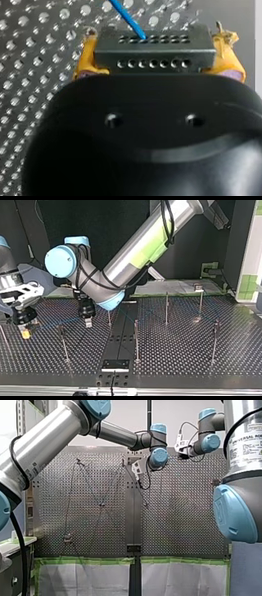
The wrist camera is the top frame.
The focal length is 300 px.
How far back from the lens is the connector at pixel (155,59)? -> Its depth is about 12.4cm.
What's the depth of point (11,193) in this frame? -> Its depth is about 40.4cm.
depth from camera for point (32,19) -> About 29.1cm.
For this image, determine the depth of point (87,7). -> Depth: 28.2cm.
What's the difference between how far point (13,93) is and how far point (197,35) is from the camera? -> Close to 20.0cm.
